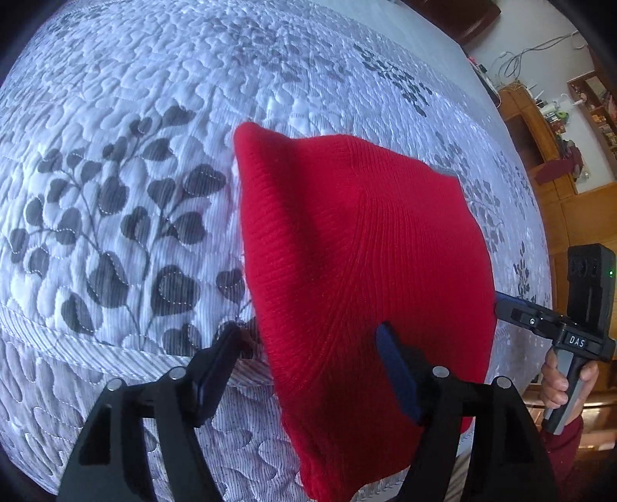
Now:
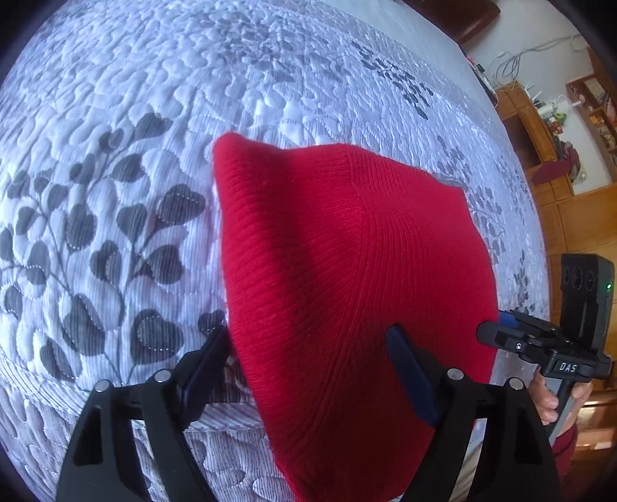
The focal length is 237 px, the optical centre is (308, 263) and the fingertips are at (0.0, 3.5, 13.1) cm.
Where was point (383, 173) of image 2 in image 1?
[381, 161]
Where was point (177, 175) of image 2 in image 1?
[201, 157]
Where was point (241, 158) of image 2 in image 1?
[258, 142]
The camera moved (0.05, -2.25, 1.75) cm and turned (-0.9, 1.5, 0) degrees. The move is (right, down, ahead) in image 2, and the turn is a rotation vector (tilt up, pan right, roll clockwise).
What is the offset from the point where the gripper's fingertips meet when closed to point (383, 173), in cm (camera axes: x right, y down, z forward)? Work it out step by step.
Match in image 1: (381, 161)
Lens distortion: too large to triangulate
Depth by eye ≈ 17.1 cm
Right of the camera ≈ 6.0 cm
Down from the camera ≈ -7.0 cm
Offset = (right, down, depth) - fingertips = (6.0, -7.0, 17.1) - (0.0, 3.5, 13.1) = (6.0, -10.5, 4.0) cm
Between the fingers? no
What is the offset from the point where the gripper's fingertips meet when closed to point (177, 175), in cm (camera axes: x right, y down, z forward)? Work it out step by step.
Match in image 1: (201, 157)
Lens distortion: too large to triangulate
Depth by eye ≈ 11.4 cm
Right of the camera ≈ -7.5 cm
Down from the camera ≈ -5.0 cm
Offset = (right, down, depth) - fingertips = (-7.5, -5.0, 11.4) - (0.0, 3.5, 13.1) = (-7.5, -8.5, -1.7) cm
Between the fingers? no
